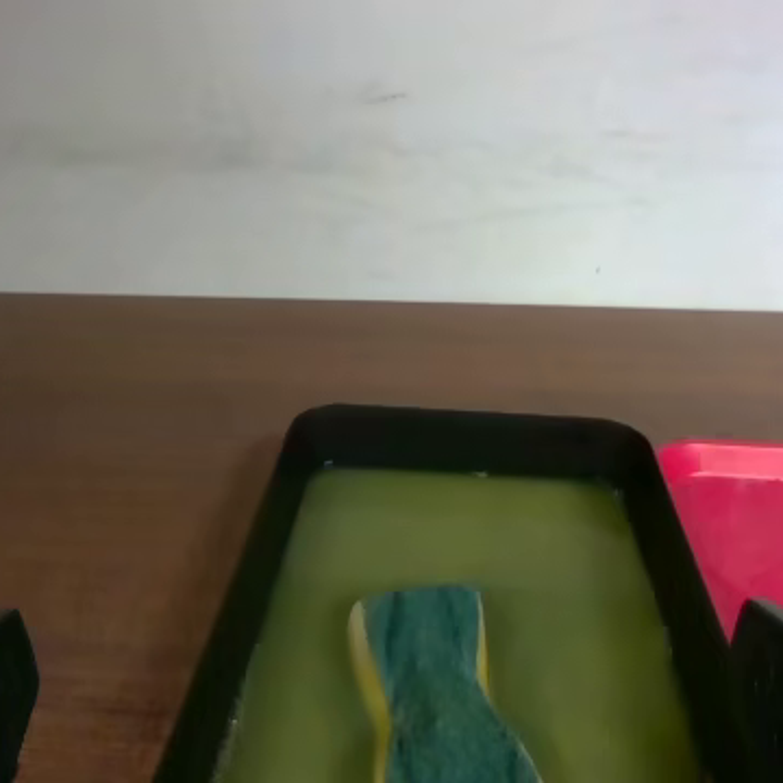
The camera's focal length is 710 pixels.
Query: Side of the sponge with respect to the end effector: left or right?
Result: Right
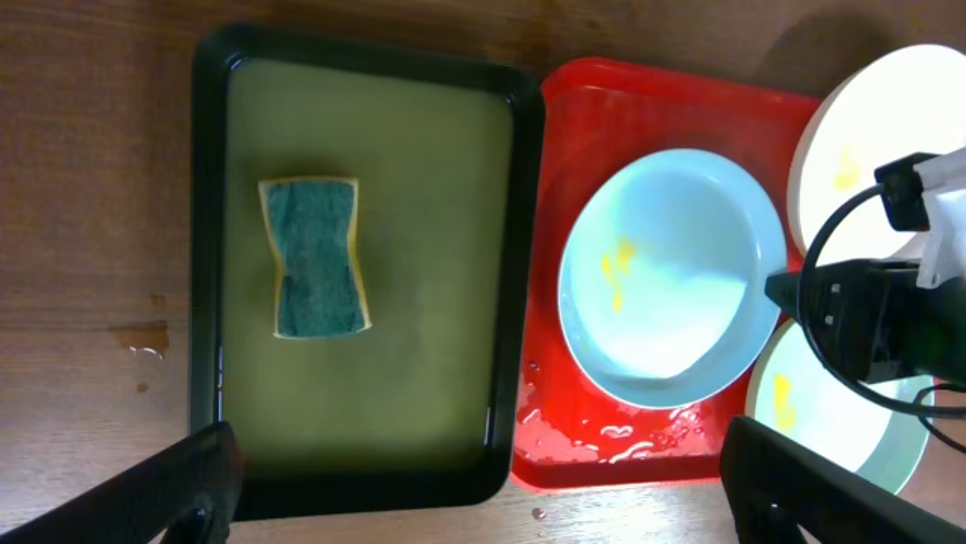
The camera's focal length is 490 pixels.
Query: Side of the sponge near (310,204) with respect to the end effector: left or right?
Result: Left
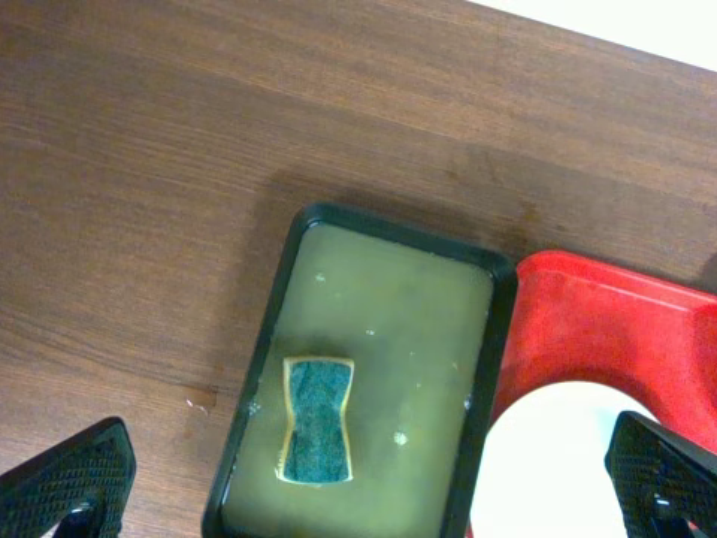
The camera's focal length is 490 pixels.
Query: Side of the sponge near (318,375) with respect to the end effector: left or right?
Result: Left
